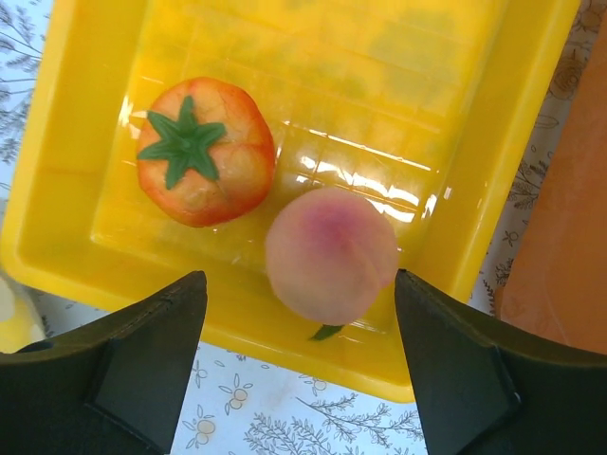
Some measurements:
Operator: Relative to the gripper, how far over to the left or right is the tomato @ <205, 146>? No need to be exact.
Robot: 47 mm left.
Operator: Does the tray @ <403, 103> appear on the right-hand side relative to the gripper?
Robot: Yes.
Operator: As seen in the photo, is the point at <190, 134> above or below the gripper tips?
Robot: Above.
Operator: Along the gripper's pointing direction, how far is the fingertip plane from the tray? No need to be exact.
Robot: 137 mm.
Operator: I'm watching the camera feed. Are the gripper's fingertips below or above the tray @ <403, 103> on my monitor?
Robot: Below.
